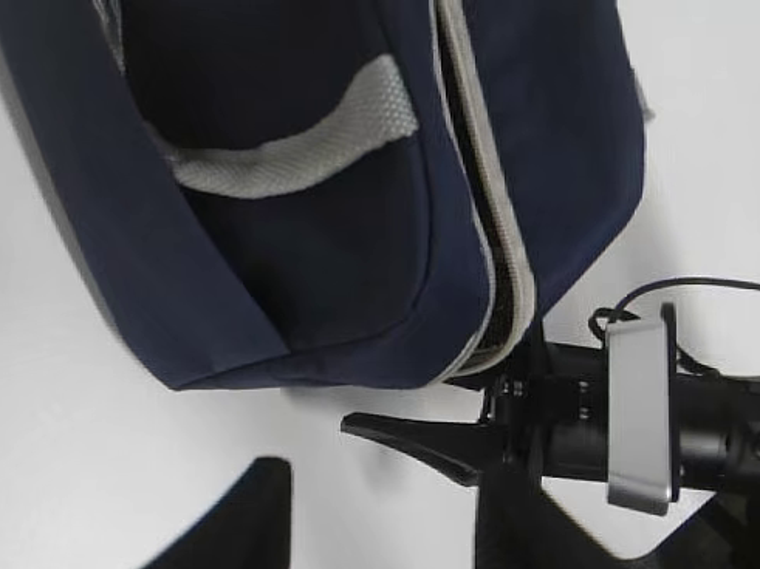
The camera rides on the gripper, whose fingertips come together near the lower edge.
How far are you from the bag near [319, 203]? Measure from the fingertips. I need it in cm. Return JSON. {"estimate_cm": 11.1}
